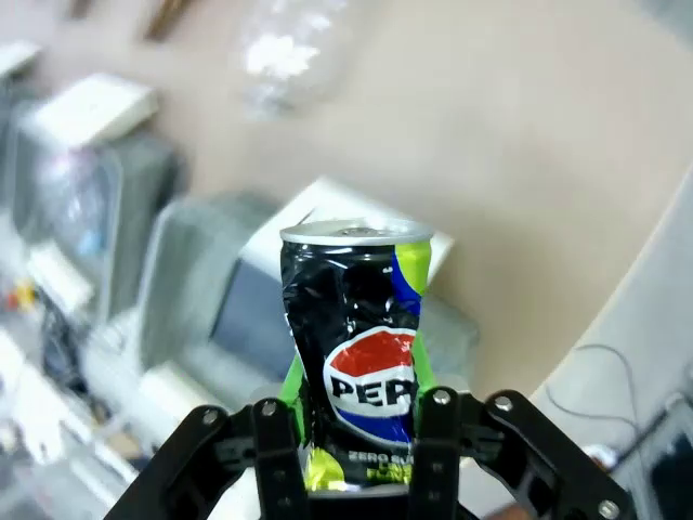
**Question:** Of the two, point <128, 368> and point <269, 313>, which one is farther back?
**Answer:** point <128, 368>

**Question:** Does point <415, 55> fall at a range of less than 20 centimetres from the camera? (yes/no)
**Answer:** no

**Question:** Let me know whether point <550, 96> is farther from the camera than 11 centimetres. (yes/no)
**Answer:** yes

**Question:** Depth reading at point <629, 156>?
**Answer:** around 26.3 centimetres

